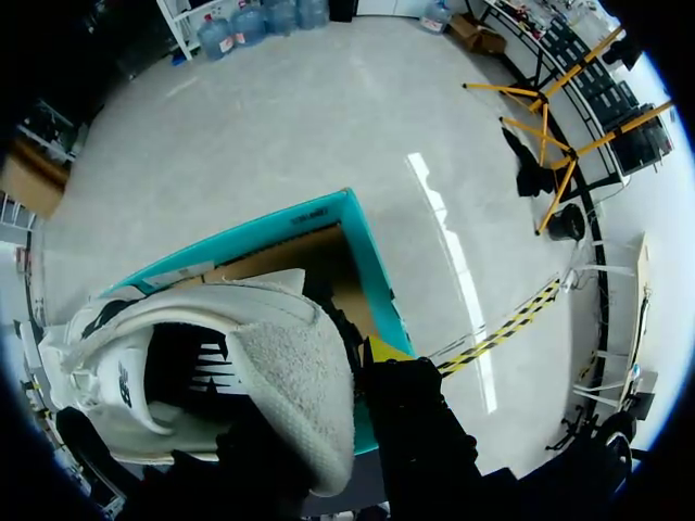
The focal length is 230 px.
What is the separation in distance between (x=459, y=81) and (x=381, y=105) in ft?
2.84

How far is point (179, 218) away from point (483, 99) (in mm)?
2369

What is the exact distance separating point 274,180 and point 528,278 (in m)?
1.72

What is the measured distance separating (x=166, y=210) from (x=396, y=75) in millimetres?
1787

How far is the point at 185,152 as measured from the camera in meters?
1.08

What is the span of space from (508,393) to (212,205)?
7.563 ft

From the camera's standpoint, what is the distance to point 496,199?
4.080 feet

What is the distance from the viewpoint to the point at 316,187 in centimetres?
113.3

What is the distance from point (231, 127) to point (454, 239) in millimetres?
1482

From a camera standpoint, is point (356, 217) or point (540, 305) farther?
point (540, 305)

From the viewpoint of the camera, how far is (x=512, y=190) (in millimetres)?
1265

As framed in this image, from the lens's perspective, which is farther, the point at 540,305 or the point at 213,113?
the point at 540,305

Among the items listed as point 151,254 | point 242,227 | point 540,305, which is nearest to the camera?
point 242,227

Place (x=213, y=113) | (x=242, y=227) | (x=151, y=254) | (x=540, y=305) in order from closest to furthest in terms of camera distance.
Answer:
(x=242, y=227), (x=151, y=254), (x=213, y=113), (x=540, y=305)

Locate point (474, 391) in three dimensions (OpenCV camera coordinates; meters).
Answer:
(0.802, 0.872, 1.132)

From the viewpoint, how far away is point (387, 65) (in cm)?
126.5

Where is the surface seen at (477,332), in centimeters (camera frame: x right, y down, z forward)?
(76.0, 45.6, 116.1)

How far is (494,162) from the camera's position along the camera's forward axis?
126.9 cm

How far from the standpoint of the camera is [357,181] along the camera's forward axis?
115.5 centimetres

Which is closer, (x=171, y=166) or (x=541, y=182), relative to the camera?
(x=171, y=166)

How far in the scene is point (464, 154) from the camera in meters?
1.25

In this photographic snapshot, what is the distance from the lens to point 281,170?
112.2cm

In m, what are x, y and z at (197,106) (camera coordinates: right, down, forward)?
(-1.089, -1.067, 1.109)
